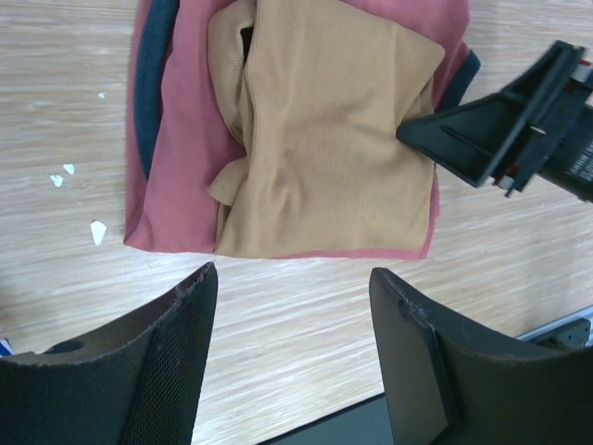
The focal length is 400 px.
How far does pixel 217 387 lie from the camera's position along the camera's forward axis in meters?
0.334

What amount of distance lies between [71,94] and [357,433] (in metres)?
0.402

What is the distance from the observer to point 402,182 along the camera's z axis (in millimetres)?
299

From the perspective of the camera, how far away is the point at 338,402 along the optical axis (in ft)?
1.303

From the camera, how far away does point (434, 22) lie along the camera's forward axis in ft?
1.019

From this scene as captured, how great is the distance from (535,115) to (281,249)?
0.185 m

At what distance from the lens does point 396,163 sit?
296mm

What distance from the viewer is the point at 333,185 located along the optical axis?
0.892ft

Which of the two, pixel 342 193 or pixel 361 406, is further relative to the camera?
pixel 361 406

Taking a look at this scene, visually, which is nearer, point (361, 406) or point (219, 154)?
point (219, 154)

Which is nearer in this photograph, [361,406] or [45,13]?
[45,13]

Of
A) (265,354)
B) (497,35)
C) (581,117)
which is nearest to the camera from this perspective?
(581,117)

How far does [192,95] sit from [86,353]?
209 mm

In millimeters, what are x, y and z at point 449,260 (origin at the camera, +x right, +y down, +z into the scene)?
(166, 41, 424)

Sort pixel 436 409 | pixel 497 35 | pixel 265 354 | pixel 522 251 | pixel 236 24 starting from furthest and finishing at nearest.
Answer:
pixel 522 251 > pixel 497 35 > pixel 265 354 > pixel 236 24 > pixel 436 409

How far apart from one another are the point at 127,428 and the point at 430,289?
0.393 metres

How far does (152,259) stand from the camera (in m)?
0.289

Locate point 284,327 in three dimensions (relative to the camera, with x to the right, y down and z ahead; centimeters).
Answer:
(-1.0, 9.4, 35.1)

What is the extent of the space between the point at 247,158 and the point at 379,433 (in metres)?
0.348

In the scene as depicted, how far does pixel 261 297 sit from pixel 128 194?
0.443 ft

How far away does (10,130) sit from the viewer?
9.36 inches

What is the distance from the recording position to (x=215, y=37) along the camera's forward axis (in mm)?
235

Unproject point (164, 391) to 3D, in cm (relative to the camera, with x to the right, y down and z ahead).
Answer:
(-2.9, 3.8, 8.8)
